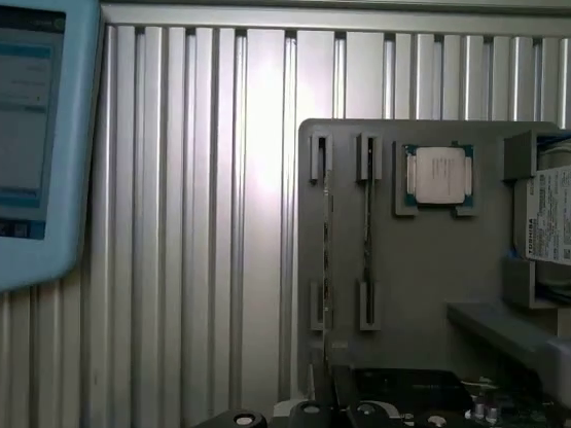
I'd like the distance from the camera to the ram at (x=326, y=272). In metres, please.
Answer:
0.304 m
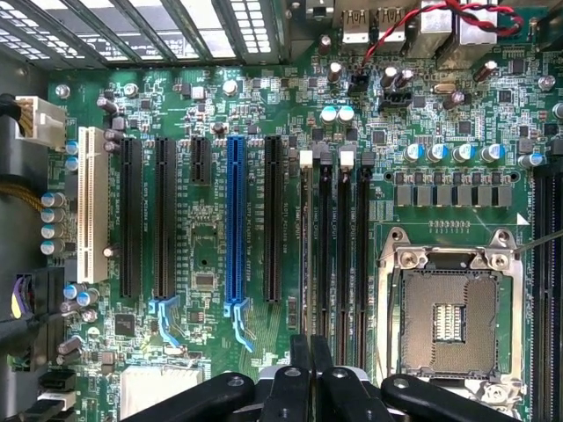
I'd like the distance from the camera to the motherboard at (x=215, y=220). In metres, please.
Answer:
0.198 m
